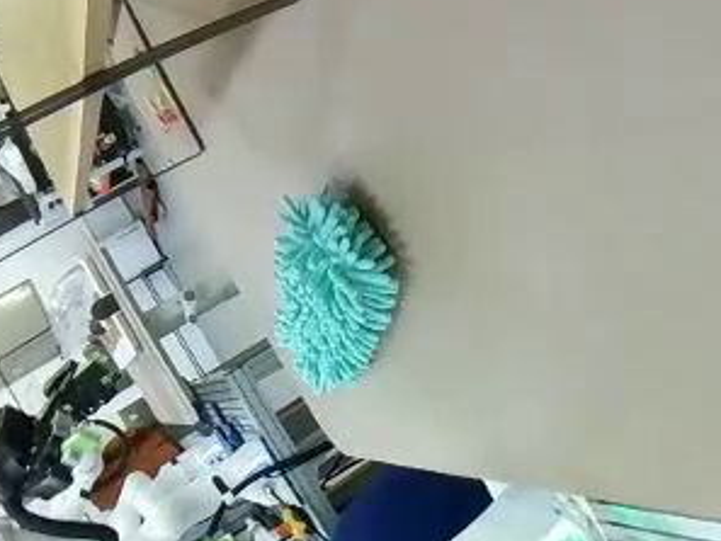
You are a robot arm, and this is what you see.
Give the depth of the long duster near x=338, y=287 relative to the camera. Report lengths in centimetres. Around 67 centimetres
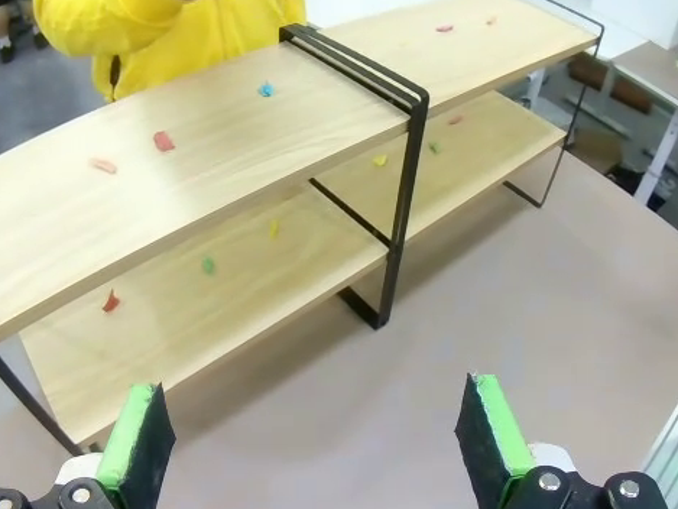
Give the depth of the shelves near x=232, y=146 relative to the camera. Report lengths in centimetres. Around 42 centimetres
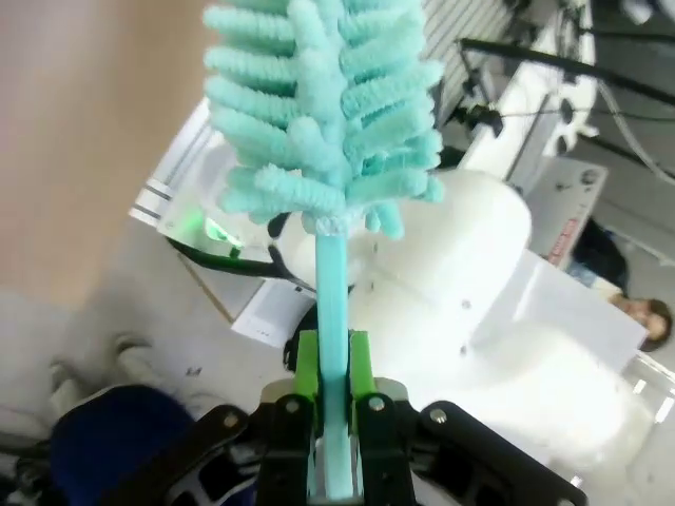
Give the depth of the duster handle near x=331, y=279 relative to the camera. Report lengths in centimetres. Around 12 centimetres
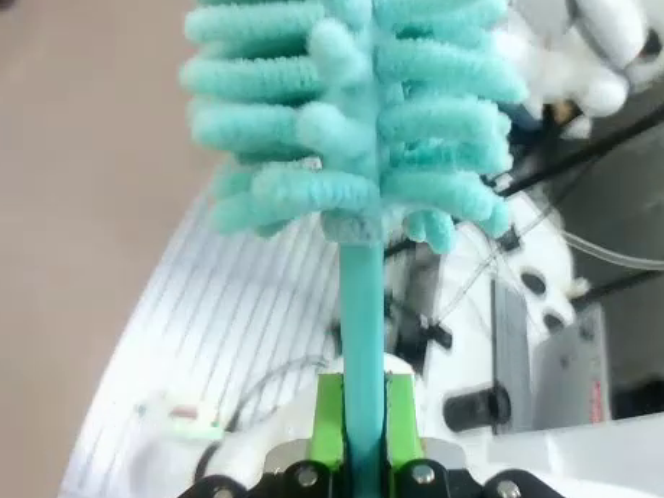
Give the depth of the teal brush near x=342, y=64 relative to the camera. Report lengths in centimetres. Around 9 centimetres
